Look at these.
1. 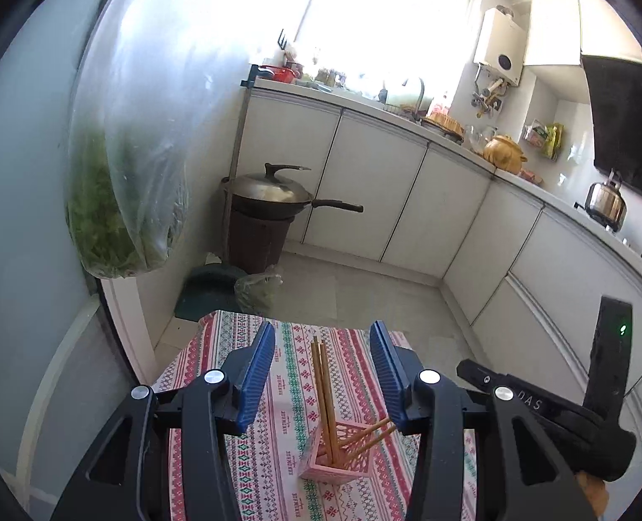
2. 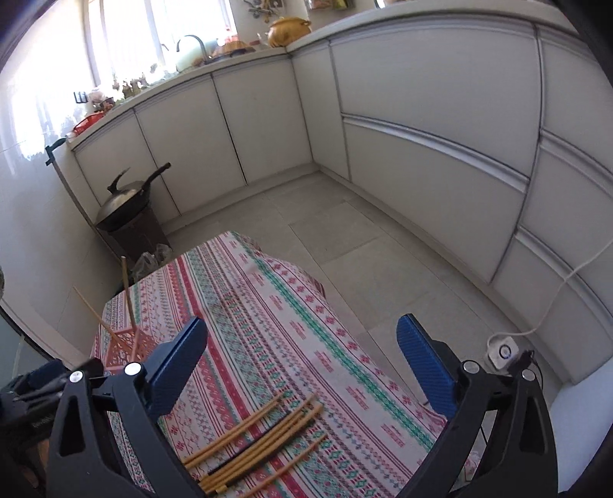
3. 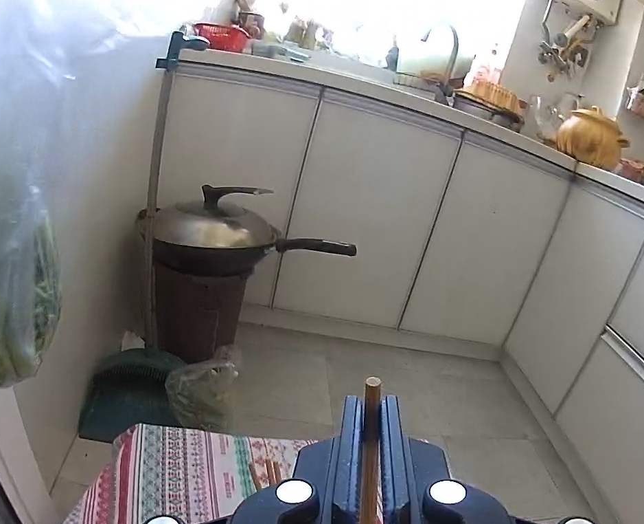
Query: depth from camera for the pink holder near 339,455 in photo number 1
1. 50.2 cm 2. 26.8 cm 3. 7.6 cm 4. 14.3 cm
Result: 2.
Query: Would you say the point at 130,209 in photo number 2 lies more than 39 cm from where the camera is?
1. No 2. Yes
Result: 2.
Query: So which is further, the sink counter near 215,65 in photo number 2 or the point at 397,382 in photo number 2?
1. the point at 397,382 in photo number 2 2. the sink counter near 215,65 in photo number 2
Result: 2.
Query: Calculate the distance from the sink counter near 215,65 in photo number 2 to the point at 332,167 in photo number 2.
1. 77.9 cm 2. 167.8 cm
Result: 1.
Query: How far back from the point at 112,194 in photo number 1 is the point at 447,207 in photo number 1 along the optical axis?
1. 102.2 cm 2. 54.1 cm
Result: 1.
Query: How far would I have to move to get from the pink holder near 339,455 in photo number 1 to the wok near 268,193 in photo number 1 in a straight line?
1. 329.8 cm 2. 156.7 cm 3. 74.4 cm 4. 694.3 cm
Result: 3.
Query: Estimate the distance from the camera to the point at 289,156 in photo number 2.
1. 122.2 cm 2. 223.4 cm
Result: 1.
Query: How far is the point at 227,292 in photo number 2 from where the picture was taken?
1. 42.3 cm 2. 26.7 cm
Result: 1.
